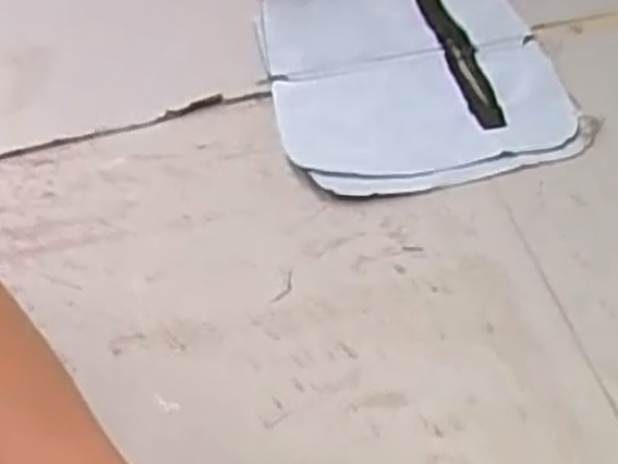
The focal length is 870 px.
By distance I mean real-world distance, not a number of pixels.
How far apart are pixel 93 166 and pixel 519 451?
238 millimetres

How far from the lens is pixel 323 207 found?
37.0 centimetres

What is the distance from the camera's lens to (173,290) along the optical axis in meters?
0.343

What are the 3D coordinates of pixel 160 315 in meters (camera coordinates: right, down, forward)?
(-0.056, 0.032, 0.332)

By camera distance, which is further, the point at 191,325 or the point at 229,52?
the point at 229,52

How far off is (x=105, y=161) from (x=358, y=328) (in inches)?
6.44

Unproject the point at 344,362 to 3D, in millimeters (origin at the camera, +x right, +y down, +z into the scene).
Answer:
(12, 45, 306)

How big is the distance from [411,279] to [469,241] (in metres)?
0.032

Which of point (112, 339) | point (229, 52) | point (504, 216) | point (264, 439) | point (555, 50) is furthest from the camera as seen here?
point (229, 52)

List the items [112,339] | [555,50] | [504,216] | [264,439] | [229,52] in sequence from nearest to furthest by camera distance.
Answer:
1. [264,439]
2. [112,339]
3. [504,216]
4. [555,50]
5. [229,52]

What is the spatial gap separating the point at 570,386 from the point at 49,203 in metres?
0.236

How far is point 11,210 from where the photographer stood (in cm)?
38.6

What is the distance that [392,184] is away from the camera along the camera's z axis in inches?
14.66

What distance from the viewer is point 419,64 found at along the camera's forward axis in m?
0.447

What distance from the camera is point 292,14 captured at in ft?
1.649

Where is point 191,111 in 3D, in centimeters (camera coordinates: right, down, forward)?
(-5.9, -6.0, 43.5)

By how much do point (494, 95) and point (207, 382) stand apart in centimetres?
20.0

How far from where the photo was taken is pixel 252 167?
15.69 inches

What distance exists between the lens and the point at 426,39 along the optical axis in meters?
0.455

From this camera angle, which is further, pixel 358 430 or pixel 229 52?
pixel 229 52

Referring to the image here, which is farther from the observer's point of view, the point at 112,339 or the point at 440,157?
the point at 440,157

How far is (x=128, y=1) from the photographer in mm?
641

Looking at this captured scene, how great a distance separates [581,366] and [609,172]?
106mm
